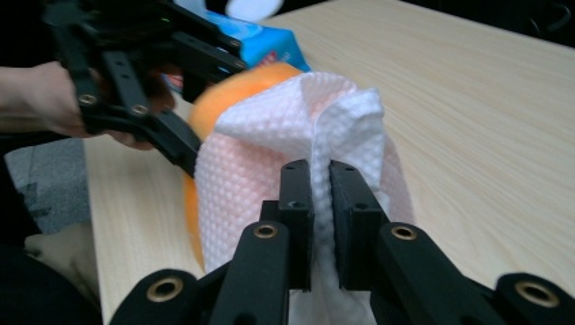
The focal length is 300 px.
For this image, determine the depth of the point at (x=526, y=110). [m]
The camera is 0.308 meters from the point at (x=526, y=110).
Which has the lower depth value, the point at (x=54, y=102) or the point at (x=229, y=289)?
Looks like the point at (x=229, y=289).
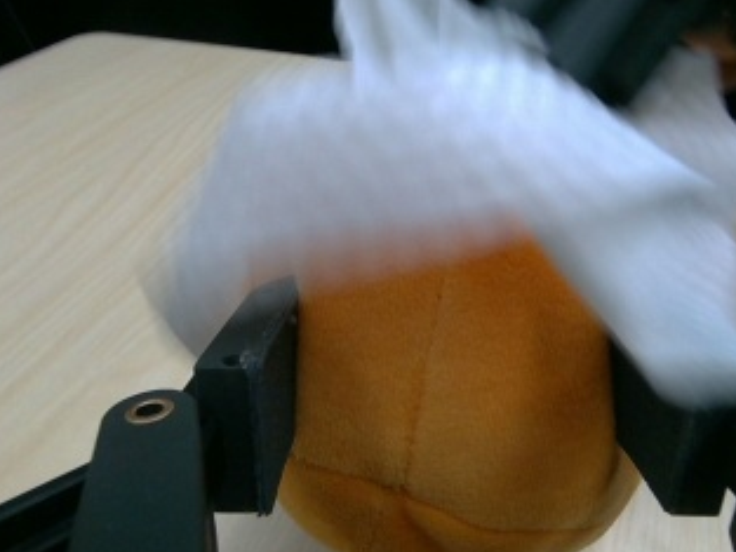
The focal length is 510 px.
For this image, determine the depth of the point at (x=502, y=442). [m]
The camera is 0.084 meters from the point at (x=502, y=442).
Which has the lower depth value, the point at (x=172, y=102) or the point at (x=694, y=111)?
Looks like the point at (x=694, y=111).
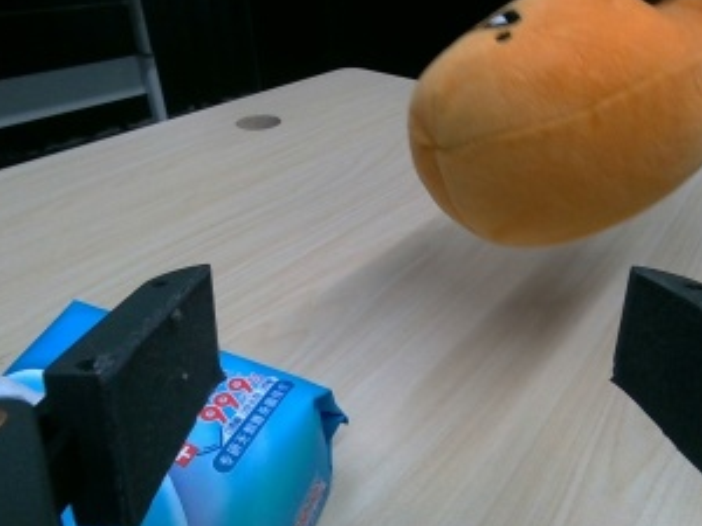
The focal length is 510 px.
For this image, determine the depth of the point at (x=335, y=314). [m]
The camera is 0.299 meters from the point at (x=335, y=314).
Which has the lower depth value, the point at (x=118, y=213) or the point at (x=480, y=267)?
Looks like the point at (x=480, y=267).
